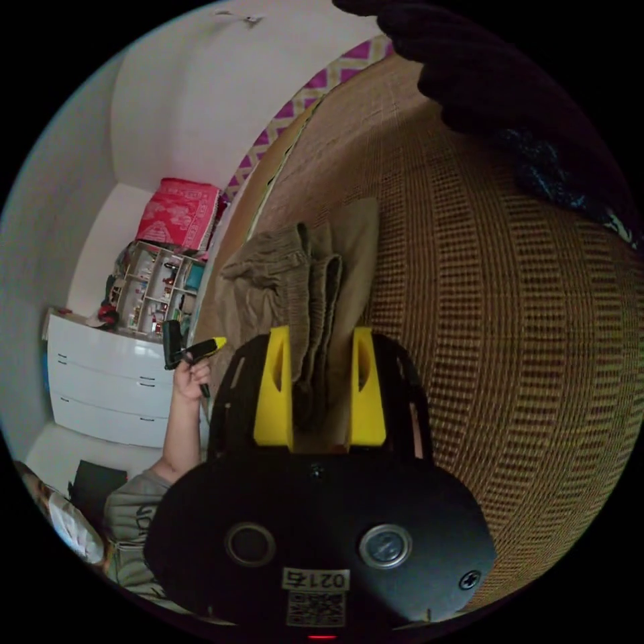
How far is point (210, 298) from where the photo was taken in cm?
113.2

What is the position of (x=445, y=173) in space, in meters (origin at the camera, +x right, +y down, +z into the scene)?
(0.143, -0.183, 0.154)

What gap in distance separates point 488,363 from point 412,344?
0.232ft

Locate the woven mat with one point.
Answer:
[503,281]

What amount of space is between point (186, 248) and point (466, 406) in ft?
9.82

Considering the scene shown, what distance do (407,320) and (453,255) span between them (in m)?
0.08

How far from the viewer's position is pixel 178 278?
230.9 centimetres

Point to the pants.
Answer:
(302, 281)

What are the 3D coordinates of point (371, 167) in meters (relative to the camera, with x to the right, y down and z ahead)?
(0.076, -0.265, 0.244)

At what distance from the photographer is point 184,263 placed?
2.32 m

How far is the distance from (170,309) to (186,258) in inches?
31.73

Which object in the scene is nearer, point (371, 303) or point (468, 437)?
point (468, 437)

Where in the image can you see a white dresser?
[107,389]

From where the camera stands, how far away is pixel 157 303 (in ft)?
7.14

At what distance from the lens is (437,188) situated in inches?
6.43

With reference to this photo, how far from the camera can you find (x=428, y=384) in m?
0.15

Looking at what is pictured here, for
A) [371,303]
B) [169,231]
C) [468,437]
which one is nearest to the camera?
[468,437]

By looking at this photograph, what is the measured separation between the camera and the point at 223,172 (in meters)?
1.71

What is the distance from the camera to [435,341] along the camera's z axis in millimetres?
154

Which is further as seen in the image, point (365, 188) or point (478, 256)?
point (365, 188)
